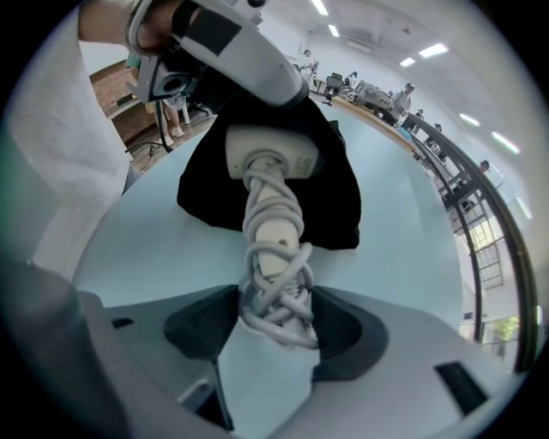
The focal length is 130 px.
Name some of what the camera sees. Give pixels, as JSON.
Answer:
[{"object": "white hair dryer", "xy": [268, 159]}]

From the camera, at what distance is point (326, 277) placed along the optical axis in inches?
5.34

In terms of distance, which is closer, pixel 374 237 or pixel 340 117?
pixel 374 237

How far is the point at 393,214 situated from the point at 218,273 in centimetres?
31.1

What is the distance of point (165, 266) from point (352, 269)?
0.719ft

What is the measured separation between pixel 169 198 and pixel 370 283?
0.965 feet

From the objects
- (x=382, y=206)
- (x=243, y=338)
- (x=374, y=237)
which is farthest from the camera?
(x=382, y=206)

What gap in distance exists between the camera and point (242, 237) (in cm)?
14.1

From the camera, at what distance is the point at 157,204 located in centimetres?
14.1

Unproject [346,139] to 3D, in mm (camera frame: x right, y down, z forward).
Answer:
(213, -246, 321)

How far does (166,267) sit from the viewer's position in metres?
0.112

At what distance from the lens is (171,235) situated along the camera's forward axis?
128mm

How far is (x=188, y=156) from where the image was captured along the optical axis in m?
0.188

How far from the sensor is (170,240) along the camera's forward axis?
0.125 m

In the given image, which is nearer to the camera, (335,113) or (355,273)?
(355,273)

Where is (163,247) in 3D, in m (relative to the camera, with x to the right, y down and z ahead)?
(-0.130, 0.030, 0.120)

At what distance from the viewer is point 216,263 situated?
0.408 feet

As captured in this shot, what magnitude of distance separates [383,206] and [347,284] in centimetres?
17.8
